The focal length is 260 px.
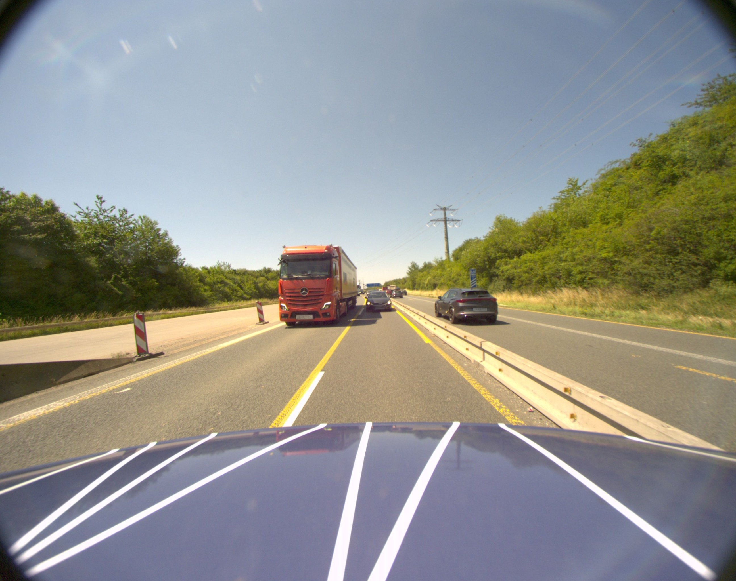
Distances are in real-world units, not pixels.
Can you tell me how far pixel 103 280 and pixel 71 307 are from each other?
683cm

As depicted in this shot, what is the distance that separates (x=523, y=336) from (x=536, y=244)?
18063 mm

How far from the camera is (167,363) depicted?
6.59 meters

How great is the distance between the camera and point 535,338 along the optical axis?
26.2 feet

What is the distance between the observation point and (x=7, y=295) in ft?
69.4

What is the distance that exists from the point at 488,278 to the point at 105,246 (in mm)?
48150

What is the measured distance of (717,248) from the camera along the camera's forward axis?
32.1 ft

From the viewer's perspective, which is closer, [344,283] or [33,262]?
[344,283]

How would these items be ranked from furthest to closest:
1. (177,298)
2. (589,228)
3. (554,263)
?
(177,298) → (589,228) → (554,263)

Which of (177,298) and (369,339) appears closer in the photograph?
(369,339)

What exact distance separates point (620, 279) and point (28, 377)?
66.1 feet

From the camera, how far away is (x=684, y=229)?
10409mm

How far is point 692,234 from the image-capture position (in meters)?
10.4

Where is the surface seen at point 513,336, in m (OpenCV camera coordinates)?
(4.75, 1.41, 8.52)

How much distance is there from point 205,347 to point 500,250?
27.8m

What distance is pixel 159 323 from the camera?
22833 mm

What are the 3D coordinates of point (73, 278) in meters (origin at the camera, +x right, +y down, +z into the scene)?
(-29.04, -1.44, 25.38)

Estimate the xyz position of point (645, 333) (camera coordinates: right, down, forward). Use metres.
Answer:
(8.67, 1.27, 8.12)

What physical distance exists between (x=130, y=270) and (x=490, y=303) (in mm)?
40835

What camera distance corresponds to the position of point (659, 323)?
9278 millimetres

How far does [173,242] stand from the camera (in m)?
37.3

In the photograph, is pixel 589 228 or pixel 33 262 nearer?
pixel 589 228

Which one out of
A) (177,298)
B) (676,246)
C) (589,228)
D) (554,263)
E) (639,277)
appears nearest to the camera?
(676,246)
